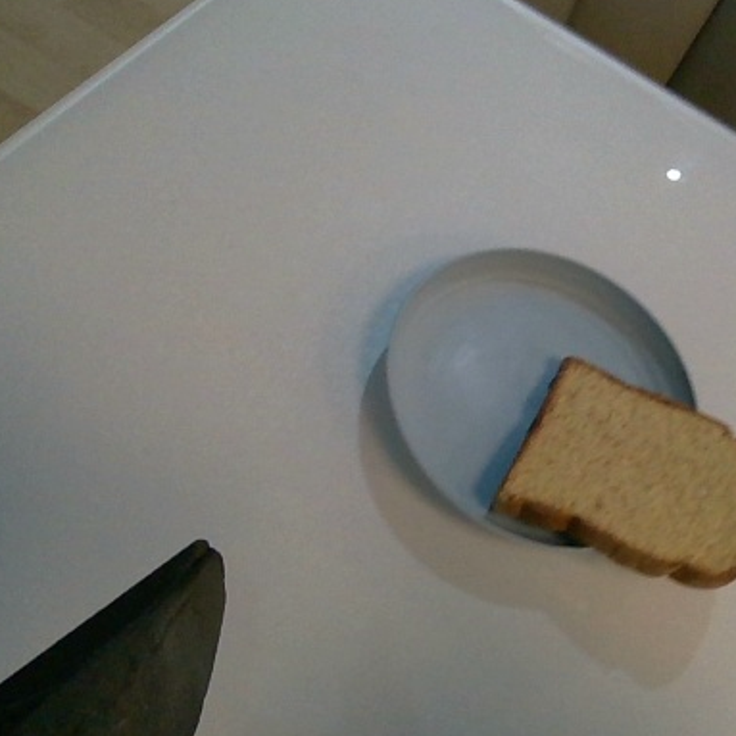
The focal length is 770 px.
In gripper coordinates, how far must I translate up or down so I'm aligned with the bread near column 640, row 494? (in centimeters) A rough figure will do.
Down: 18 cm.

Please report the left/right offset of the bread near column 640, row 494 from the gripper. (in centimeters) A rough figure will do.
Right: 9 cm.

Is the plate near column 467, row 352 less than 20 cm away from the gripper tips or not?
No.

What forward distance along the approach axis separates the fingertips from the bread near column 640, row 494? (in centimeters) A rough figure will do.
26 cm.

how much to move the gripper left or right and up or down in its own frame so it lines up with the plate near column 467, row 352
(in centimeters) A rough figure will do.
Left: 1 cm and down: 13 cm.

